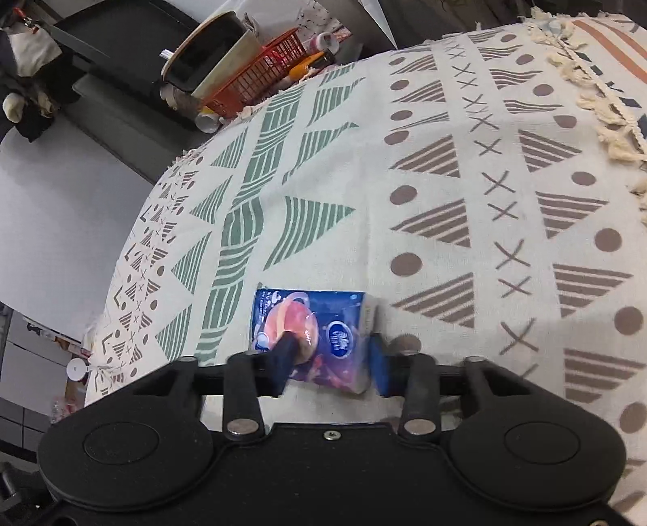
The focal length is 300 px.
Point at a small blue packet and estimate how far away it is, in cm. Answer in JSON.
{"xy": [331, 324], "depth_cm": 13.3}
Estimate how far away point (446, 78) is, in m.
0.204
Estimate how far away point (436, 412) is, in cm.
6.2
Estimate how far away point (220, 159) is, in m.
0.370
